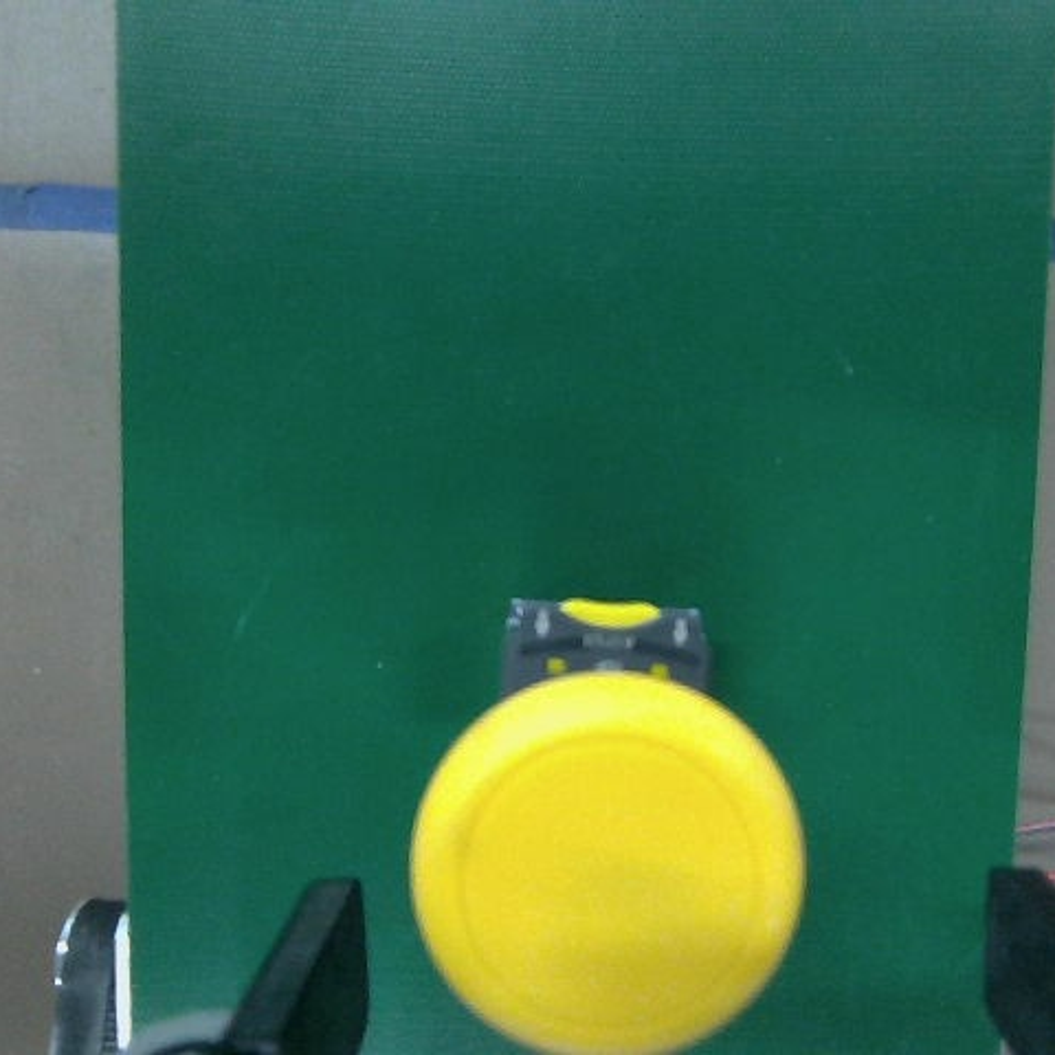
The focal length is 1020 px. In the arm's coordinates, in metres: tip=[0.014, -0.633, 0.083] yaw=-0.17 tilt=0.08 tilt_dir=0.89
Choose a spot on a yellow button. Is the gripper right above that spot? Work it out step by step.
Yellow button: pixel (605, 860)
Where the gripper would land: (668, 895)
Error right in the picture ≈ -0.011 m
Error up in the picture ≈ 0.017 m
Picture right, in the arm's axes = (cos(yaw), sin(yaw)) = (cos(-0.17), sin(-0.17)) = (0.986, -0.169)
Picture up, in the arm's axes = (-sin(yaw), cos(yaw)) = (0.169, 0.986)
Move = error right × picture right + error up × picture up = -0.011 × (0.986, -0.169) + 0.017 × (0.169, 0.986) = (-0.008, 0.019) m
Target = tip + move = (0.014, -0.633) + (-0.008, 0.019) = (0.006, -0.614) m
Length of the move = √((-0.008)² + 0.019²) = 0.021 m
Lined up (within 0.02 m)? 0.021 ≥ 0.02, so no
